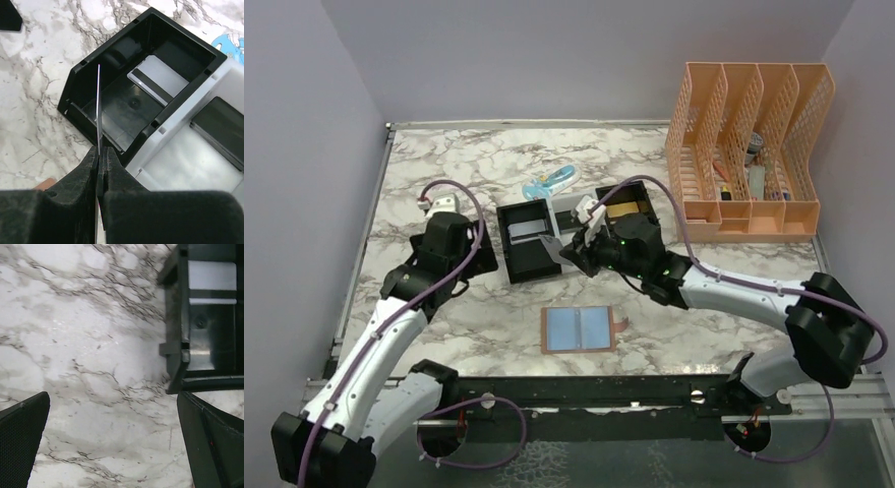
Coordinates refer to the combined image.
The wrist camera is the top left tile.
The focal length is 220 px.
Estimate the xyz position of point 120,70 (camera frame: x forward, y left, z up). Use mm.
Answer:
(329, 2, 76)

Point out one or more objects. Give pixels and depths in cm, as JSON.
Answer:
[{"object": "silvery card", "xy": [157, 76], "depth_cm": 33.6}, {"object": "dark card", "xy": [232, 133], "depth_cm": 28.7}]

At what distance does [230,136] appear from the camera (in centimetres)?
28.6

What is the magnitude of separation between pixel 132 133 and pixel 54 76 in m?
0.155

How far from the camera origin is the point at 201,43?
0.272 meters

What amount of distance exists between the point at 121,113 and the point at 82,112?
6.5cm

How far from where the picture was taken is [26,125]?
319 mm

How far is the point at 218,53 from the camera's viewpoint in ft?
0.867

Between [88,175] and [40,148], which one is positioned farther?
[40,148]

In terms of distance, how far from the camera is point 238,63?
25.9 cm

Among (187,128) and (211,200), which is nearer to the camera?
(211,200)

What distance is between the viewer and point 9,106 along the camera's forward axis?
331mm

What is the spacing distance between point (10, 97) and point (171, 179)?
0.265 metres

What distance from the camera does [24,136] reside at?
313mm

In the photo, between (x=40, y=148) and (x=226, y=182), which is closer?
(x=226, y=182)

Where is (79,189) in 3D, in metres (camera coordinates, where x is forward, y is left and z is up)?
(0.078, 0.015, -0.024)

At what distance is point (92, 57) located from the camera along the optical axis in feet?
0.866

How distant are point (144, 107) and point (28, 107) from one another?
0.171 meters
